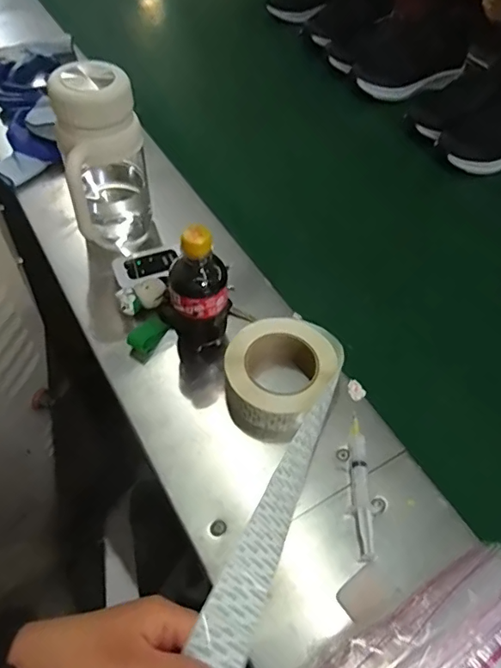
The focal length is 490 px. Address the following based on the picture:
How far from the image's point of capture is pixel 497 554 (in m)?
0.423

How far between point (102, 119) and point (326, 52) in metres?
0.680

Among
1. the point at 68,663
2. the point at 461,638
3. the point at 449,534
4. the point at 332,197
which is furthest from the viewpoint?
the point at 332,197

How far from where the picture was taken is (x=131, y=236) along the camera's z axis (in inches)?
27.36

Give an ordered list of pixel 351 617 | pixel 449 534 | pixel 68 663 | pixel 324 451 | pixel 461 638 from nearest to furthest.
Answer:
pixel 68 663 → pixel 461 638 → pixel 351 617 → pixel 449 534 → pixel 324 451

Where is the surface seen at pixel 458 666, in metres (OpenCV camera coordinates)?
(0.154, 0.246, 0.354)

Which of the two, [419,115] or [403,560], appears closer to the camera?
[403,560]

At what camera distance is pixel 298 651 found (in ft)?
1.317

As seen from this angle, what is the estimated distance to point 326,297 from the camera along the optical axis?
910 mm

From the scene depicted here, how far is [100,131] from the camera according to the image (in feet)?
1.822

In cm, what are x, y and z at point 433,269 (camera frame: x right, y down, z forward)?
(33.3, -11.6, 88.4)

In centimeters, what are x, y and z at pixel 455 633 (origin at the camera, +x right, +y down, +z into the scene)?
(15.9, 23.2, 37.1)

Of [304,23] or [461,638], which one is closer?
[461,638]

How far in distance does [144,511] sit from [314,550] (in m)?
0.585

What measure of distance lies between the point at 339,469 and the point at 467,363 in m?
0.432

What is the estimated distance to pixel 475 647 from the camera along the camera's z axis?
0.363 metres

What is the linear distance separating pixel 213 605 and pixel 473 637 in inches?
8.09

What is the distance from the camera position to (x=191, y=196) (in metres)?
0.836

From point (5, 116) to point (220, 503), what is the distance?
0.760 metres

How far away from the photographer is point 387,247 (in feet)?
2.948

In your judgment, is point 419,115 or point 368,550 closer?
point 368,550

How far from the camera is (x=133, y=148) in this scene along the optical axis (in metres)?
0.589

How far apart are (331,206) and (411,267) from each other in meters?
0.184
